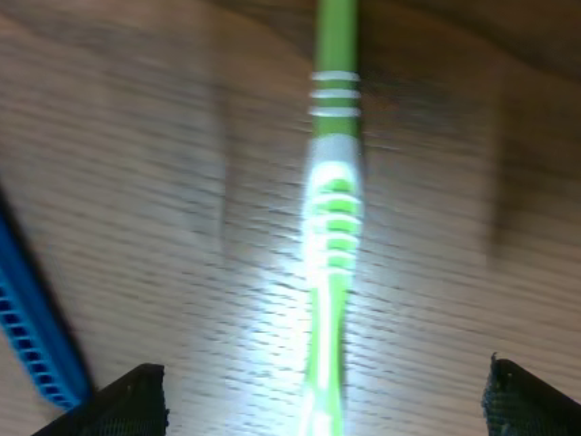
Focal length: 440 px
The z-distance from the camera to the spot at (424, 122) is 10.0 cm.
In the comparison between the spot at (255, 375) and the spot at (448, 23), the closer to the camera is the spot at (448, 23).
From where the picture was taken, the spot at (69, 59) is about 10.3 cm away.
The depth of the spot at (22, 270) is 12.3 cm.
